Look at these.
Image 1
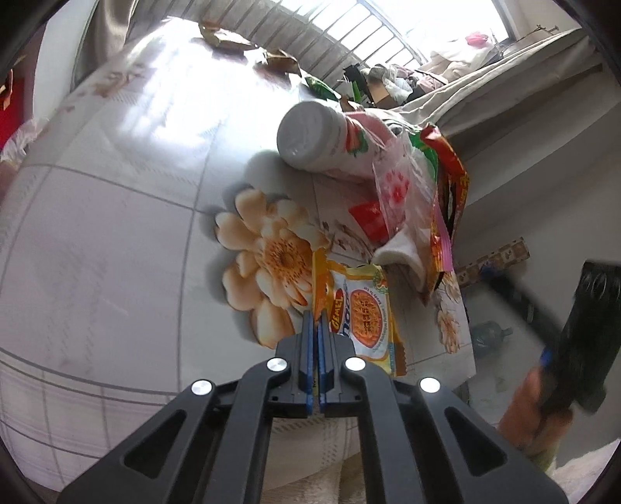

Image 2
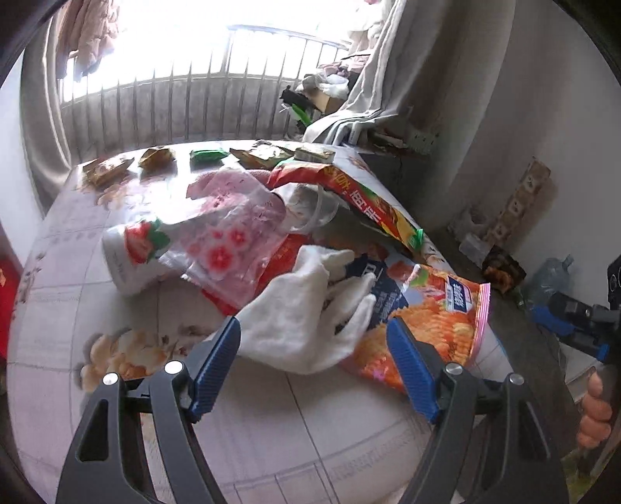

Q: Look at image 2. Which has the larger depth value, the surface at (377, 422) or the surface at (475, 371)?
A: surface at (475, 371)
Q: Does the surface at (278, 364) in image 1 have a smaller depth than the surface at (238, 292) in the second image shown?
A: yes
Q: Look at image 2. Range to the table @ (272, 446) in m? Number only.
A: 0.131
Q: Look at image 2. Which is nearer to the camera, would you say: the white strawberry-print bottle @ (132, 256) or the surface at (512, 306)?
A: white strawberry-print bottle @ (132, 256)
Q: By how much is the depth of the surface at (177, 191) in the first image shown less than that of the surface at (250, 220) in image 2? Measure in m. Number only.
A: 0.092
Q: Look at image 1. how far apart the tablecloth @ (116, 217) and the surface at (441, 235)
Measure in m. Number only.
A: 0.230
